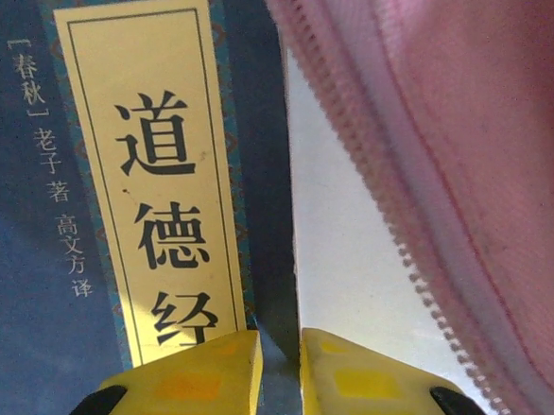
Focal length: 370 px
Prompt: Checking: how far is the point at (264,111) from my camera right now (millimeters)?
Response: 68

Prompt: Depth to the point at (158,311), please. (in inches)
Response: 3.3

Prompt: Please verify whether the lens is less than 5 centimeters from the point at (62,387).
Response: nope

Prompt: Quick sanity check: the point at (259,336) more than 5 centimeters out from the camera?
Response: yep

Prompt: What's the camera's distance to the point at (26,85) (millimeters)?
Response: 69

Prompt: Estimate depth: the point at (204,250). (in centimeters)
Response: 7.9

